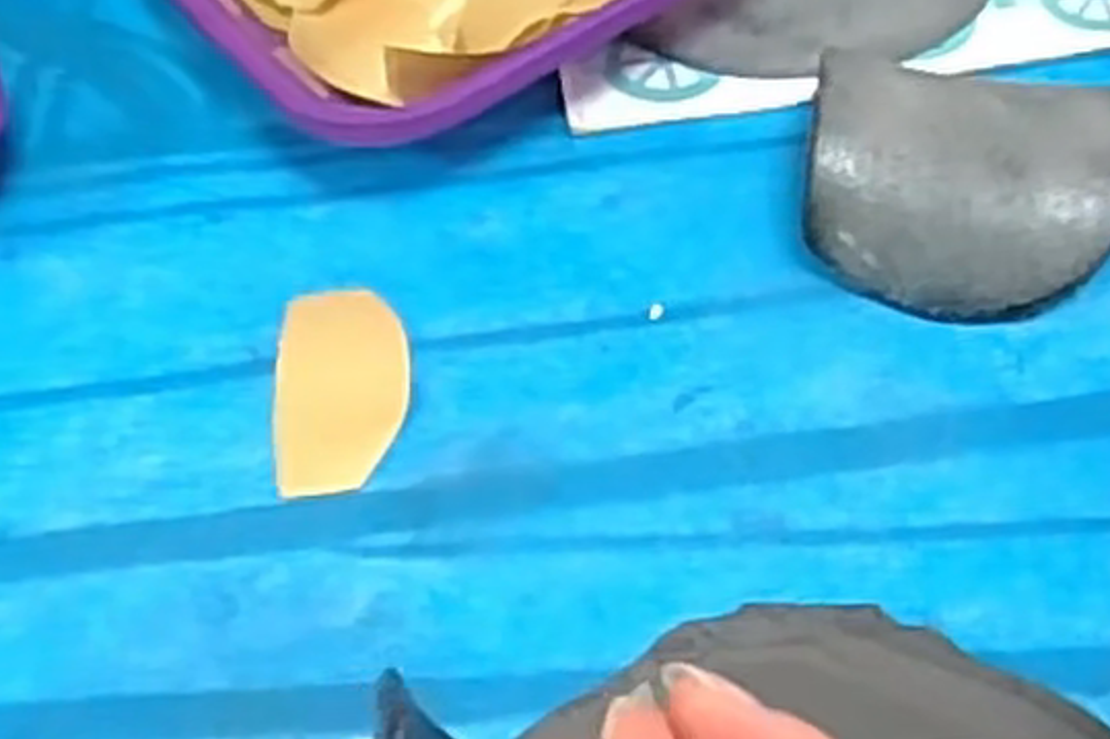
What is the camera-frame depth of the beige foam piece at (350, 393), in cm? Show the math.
Opposite edges: (341, 290), (341, 493)
Actual size across the line of sight ≈ 5.6 cm
Apparent size = 493 - 290 = 203 px
Focal length ≈ 1510 px
Distance from the camera = focal length × actual size / apparent size = 1510 × 5.6 / 203 = 41.7 cm
